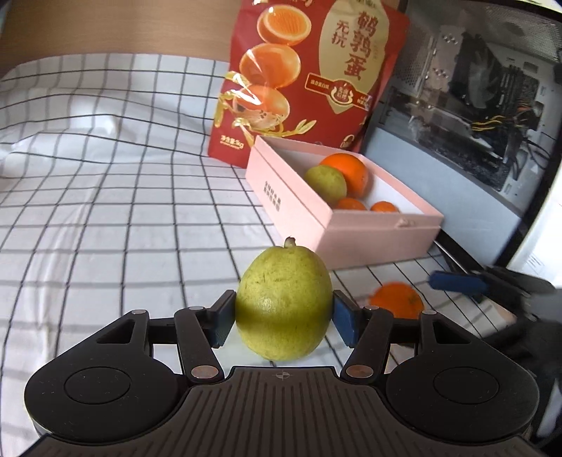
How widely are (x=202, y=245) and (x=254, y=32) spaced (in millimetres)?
307

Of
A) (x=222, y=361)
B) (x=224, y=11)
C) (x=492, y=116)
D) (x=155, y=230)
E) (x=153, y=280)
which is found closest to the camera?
(x=222, y=361)

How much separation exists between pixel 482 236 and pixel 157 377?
35.6cm

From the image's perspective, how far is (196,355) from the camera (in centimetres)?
6.6

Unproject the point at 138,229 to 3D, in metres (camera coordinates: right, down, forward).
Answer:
(-0.135, -0.002, 0.222)

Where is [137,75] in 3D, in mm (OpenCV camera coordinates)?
(-236, -256, 327)

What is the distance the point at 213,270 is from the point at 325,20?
373 millimetres

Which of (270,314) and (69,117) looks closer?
(270,314)

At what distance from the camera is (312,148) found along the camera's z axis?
0.387m

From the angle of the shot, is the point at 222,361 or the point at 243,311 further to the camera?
the point at 222,361

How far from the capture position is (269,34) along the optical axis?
0.978 ft

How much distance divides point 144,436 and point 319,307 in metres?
0.094

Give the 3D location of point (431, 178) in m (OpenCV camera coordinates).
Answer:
(0.223, -0.079, 0.340)

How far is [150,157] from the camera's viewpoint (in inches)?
13.73

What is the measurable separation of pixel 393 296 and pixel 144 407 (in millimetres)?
188

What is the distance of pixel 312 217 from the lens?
22.5 centimetres

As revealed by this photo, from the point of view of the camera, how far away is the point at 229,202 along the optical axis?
30.6cm

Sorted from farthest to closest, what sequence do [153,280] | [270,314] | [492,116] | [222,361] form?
[492,116], [153,280], [222,361], [270,314]

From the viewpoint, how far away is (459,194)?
0.296 metres

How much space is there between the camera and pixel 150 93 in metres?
0.355

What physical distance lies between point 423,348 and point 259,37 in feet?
1.309

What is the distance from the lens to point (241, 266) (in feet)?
0.737

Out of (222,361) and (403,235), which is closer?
(222,361)
